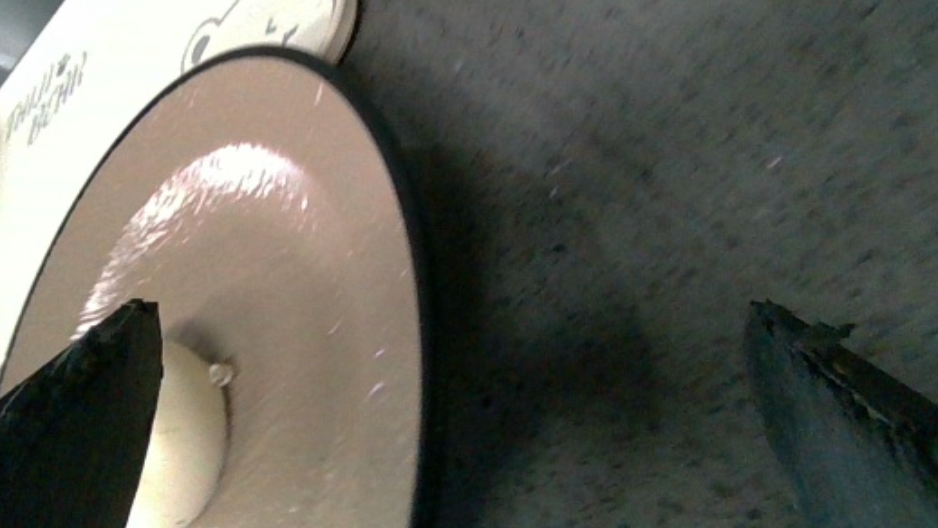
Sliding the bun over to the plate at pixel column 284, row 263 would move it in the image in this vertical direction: up.
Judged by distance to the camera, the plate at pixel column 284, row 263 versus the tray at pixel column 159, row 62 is closer.
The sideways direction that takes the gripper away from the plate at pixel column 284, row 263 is right.
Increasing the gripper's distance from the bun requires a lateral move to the right.
